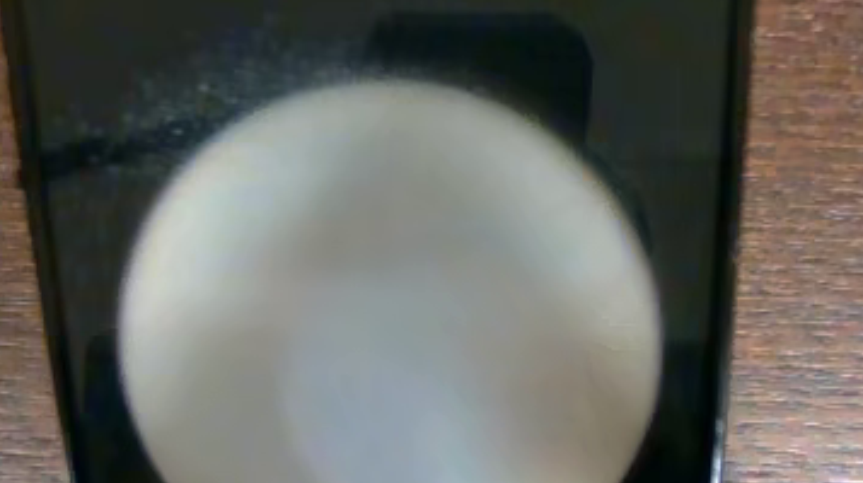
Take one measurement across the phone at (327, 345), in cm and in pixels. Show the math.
Physical size ≈ 7.6 cm
Edges: (51, 345), (726, 345)
Apparent size = 726 - 51 = 675 px
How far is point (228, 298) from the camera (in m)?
0.09
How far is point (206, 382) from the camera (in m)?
0.09
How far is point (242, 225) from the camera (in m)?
0.08
